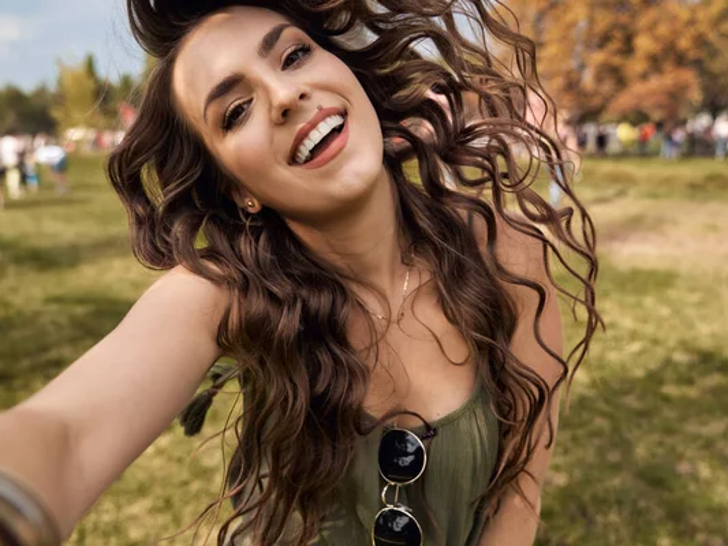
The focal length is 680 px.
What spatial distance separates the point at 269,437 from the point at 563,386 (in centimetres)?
394

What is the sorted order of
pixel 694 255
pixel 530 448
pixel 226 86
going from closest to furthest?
1. pixel 226 86
2. pixel 530 448
3. pixel 694 255

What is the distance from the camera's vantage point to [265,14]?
174 cm

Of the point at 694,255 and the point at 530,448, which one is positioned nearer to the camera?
the point at 530,448

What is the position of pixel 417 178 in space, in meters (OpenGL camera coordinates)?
(0.20, 0.36, -2.62)

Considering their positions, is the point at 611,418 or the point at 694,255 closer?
the point at 611,418

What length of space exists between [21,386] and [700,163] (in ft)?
86.6

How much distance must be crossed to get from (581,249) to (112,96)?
159 cm

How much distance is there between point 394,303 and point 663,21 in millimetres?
32981

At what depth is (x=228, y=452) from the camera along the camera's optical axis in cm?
448

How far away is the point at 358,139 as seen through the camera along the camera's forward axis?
1641 millimetres

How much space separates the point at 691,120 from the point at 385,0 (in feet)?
168

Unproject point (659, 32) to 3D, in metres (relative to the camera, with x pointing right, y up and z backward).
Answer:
(12.90, 10.54, -29.78)

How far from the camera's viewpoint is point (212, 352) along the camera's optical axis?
1.54 m

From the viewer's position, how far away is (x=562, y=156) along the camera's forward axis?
97.2 inches

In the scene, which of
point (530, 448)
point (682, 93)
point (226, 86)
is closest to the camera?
point (226, 86)

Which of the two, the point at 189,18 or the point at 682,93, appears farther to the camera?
the point at 682,93

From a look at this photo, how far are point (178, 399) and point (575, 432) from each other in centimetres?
375

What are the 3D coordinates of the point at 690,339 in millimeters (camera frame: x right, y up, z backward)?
(2966, -602, -6182)

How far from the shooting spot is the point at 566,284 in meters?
7.96

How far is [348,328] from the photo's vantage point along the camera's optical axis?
1.83m

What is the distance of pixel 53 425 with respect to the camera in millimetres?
1109

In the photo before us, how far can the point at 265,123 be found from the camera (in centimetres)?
161
